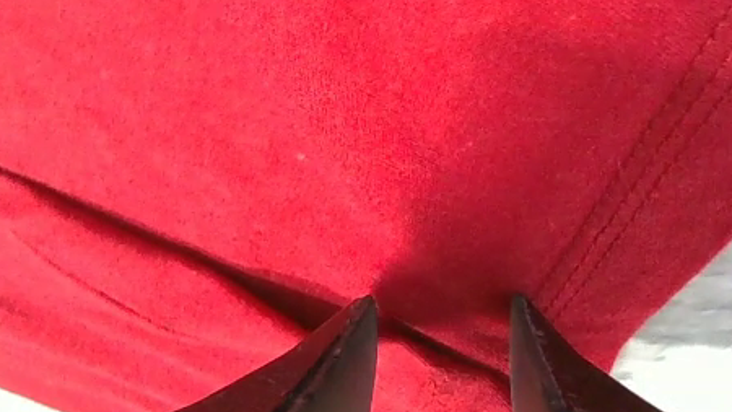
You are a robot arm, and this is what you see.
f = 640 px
teleop check: sideways distance from claw to the red cloth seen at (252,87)? left: 0.035 meters
If the hand keeps moving straight where it points, how far until the fingertips are level with the red cloth? 0.017 meters
